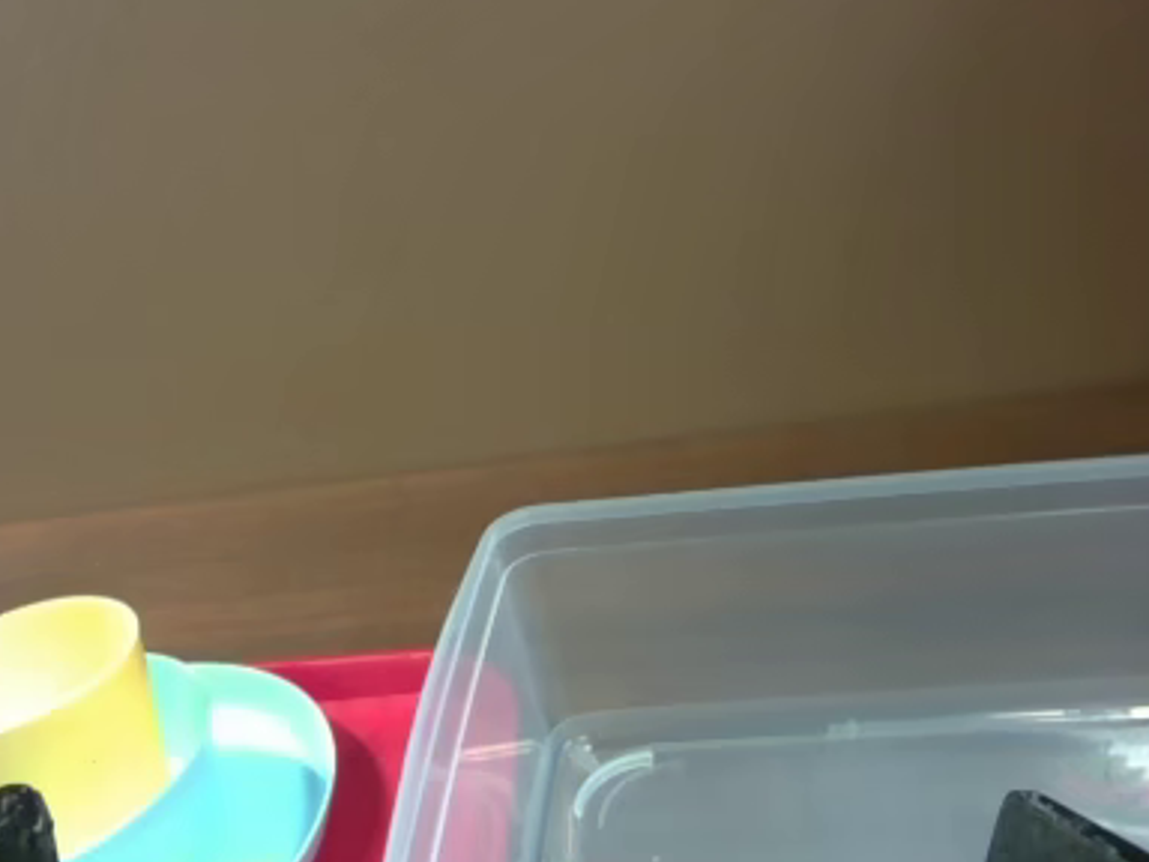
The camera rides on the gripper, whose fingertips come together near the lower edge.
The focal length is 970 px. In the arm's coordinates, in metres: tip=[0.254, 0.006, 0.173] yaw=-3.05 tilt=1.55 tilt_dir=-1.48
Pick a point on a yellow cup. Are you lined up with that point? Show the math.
Yellow cup: at (22, 707)
Going straight down, the gripper lands: below the picture
Offset right in the picture ≈ -0.179 m
Offset up in the picture ≈ 0.178 m
Picture right, in the arm's axes = (cos(yaw), sin(yaw)) = (cos(-3.05), sin(-3.05)) = (-0.996, -0.091)
Picture up, in the arm's axes = (-sin(yaw), cos(yaw)) = (0.091, -0.996)
Move = offset right × picture right + offset up × picture up = -0.179 × (-0.996, -0.091) + 0.178 × (0.091, -0.996) = (0.194, -0.161) m
Goal = tip + move = (0.254, 0.006) + (0.194, -0.161) = (0.448, -0.155) m
Length of the move = √(0.194² + (-0.161)²) = 0.252 m
Lined up (within 0.02 m)? 0.252 ≥ 0.02, so no
